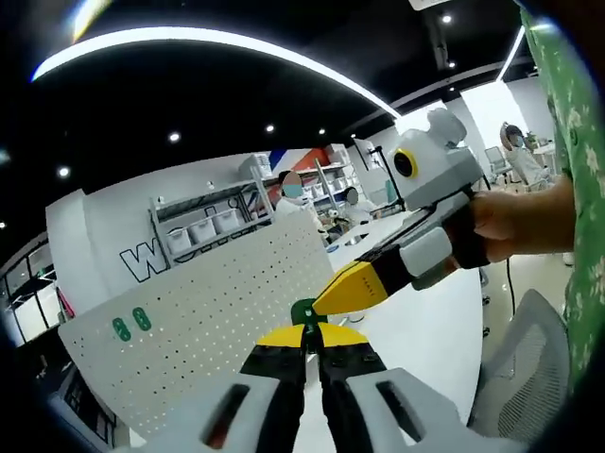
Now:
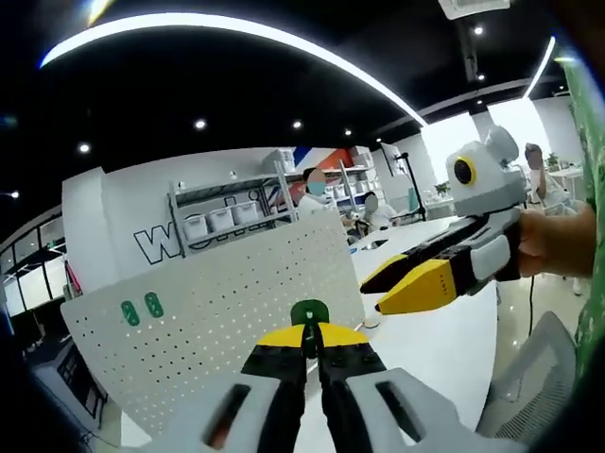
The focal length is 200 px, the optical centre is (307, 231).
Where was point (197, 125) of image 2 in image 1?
[171, 137]
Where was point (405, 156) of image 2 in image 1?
[379, 149]
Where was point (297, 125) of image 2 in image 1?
[270, 128]
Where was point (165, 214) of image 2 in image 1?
[148, 231]
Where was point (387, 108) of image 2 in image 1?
[359, 103]
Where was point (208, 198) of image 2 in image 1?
[188, 210]
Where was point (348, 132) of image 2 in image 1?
[322, 131]
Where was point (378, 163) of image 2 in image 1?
[354, 159]
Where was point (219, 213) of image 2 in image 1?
[201, 224]
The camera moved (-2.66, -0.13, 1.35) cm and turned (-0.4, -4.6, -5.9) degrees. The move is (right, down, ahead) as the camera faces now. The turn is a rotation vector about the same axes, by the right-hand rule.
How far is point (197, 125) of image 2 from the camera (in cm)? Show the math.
In image 1: (171, 137)
Lens distortion: too large to triangulate
Depth by eye: about 196.5 cm
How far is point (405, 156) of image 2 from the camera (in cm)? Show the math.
In image 1: (379, 149)
Lens distortion: too large to triangulate
Depth by eye: about 181.9 cm
